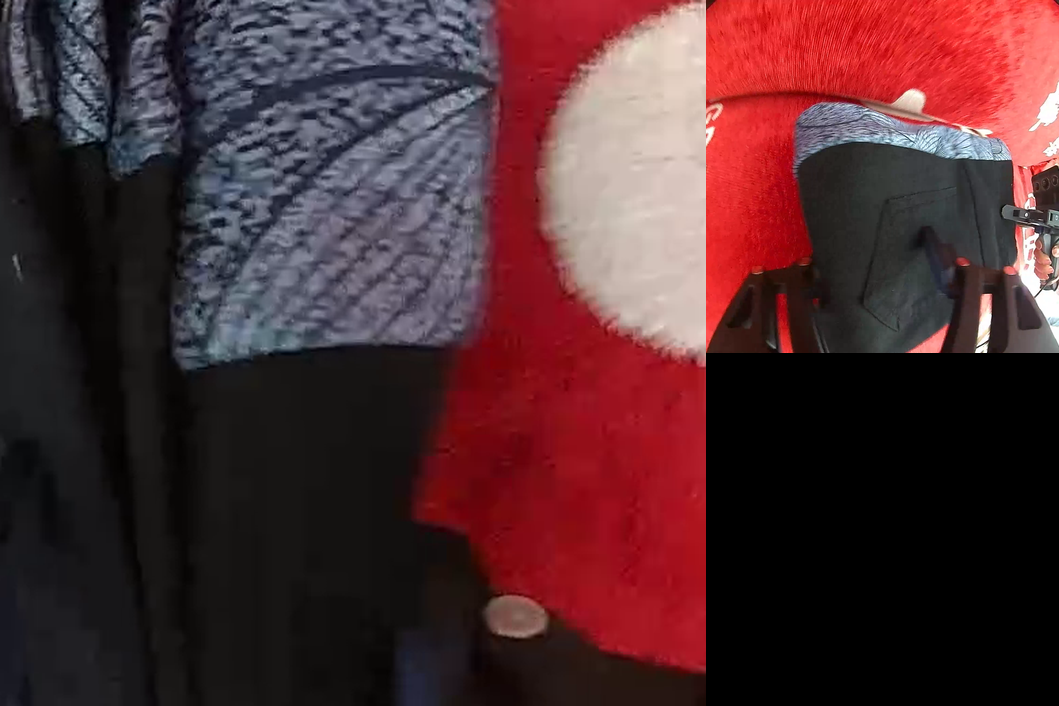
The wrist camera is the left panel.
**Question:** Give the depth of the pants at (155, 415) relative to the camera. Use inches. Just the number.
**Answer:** 4.2

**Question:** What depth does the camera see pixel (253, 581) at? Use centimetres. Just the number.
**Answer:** 10.4

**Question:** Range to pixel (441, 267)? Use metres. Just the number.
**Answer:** 0.108

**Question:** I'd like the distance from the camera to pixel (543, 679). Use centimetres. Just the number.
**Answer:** 7.7

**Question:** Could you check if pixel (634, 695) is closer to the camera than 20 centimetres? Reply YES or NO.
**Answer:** YES.

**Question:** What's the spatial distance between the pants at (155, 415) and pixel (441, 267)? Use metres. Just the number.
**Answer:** 0.042

